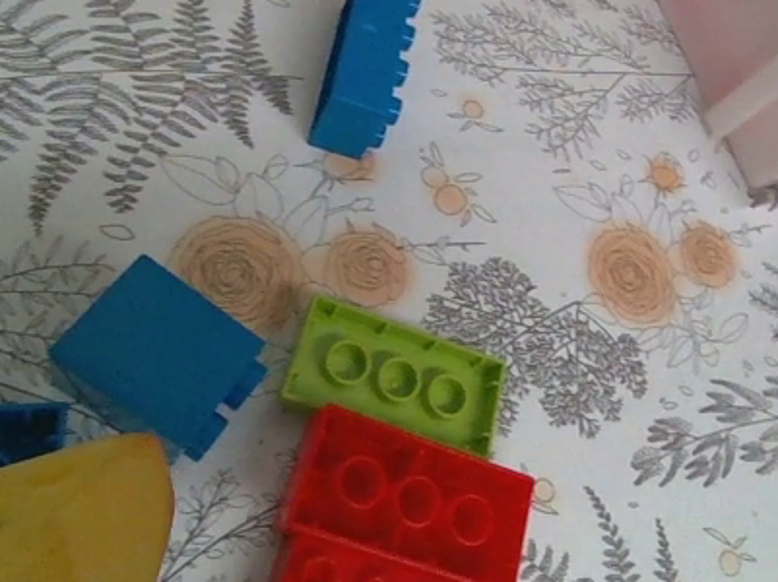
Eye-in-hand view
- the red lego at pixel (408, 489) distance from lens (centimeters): 20.1
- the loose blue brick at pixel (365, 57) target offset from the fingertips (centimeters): left 3.7, up 0.3, forward 17.0
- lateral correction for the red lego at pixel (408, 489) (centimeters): left 1.9
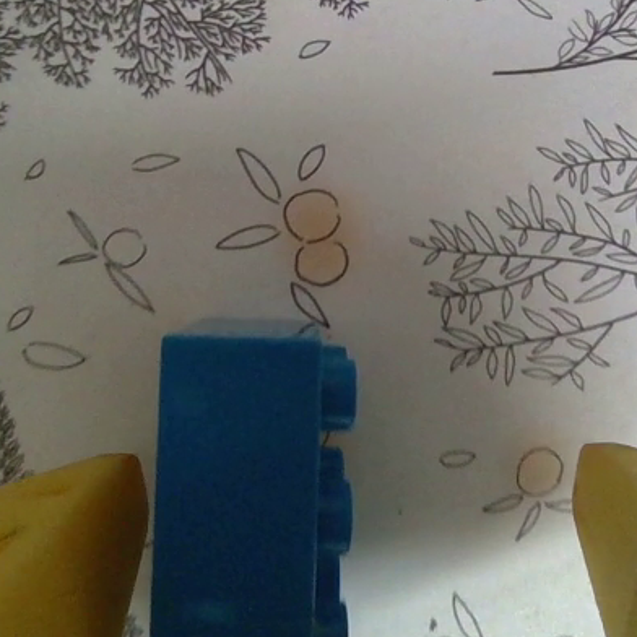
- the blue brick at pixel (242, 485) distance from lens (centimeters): 7.4
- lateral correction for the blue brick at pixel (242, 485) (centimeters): left 1.4
